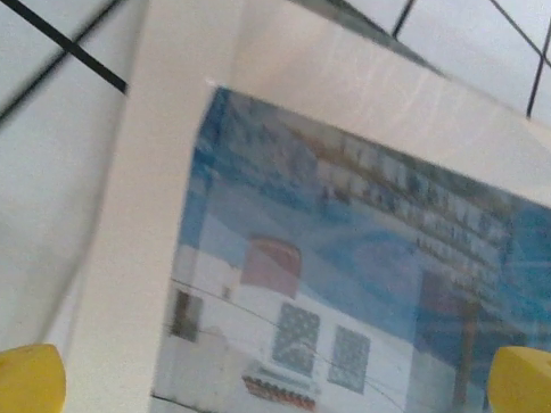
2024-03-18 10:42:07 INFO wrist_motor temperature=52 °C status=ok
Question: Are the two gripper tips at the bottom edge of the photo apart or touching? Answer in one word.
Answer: Apart

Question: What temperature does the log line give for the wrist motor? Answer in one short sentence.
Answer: The wrist motor temperature is 52 °C.

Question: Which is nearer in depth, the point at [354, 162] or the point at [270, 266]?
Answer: point at [270, 266]

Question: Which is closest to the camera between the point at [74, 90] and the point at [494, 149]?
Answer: point at [74, 90]

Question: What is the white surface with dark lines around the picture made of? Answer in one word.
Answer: Tiles

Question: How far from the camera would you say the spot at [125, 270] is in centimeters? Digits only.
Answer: 13.7

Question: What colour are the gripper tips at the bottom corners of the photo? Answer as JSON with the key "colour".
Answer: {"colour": "yellow"}

